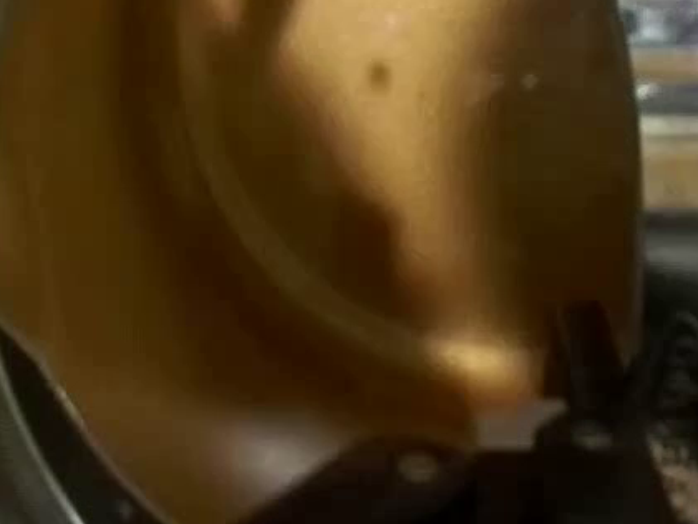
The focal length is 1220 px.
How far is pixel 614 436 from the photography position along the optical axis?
126mm

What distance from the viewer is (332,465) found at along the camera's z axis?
0.122 m

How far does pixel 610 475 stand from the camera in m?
0.118

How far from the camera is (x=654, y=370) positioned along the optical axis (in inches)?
6.02

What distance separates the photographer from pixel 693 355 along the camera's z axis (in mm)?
152

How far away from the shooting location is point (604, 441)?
124 mm

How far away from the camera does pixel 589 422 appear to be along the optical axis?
12.8 centimetres
